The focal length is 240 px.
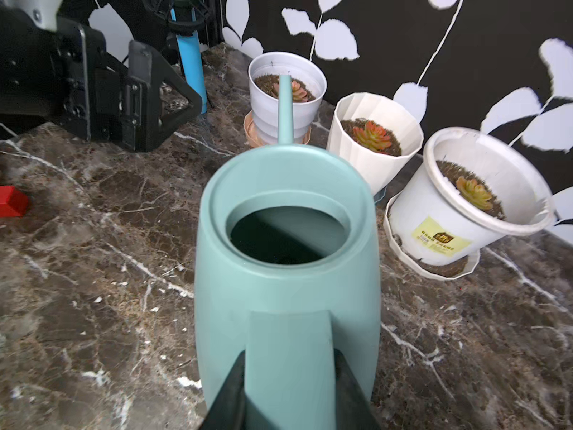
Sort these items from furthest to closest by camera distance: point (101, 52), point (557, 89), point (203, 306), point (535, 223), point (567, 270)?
point (567, 270)
point (557, 89)
point (535, 223)
point (101, 52)
point (203, 306)

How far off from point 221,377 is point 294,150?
93mm

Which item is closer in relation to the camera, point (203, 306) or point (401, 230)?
point (203, 306)

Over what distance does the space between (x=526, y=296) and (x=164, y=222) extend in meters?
0.60

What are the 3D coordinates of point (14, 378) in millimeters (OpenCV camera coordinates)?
(-285, 160, 249)

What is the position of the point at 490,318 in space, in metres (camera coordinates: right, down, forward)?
(0.315, 0.149, 0.366)

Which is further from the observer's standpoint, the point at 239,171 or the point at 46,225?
the point at 46,225

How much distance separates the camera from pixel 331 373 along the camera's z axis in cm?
6.9

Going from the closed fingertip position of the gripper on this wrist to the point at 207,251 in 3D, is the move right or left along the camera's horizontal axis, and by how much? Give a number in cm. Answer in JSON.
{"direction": "left", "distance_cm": 2.9}

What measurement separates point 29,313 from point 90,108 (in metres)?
0.27

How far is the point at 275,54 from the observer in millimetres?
431

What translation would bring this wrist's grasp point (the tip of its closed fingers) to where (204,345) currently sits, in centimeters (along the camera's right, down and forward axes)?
(-3.5, -0.1, 0.7)

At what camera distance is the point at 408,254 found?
1.294ft

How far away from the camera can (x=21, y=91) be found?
0.14 meters

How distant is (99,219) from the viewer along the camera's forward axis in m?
0.35

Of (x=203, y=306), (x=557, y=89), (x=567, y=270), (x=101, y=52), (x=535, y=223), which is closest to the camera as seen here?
(x=203, y=306)

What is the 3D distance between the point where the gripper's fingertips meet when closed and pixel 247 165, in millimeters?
76

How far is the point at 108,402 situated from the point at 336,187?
1.053ft

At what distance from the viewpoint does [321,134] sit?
1.735ft

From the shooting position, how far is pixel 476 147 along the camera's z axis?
1.221 feet

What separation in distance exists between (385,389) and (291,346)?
30.2 cm

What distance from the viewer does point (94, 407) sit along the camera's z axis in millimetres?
246

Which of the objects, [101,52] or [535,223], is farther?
[535,223]

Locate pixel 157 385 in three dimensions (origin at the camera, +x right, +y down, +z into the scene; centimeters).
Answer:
(-14.4, 17.7, 26.3)

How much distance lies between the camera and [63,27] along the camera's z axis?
150 mm

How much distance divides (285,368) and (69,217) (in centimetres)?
41.9

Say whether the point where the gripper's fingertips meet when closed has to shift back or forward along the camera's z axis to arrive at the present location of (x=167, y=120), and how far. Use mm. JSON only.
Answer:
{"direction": "forward", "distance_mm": 107}
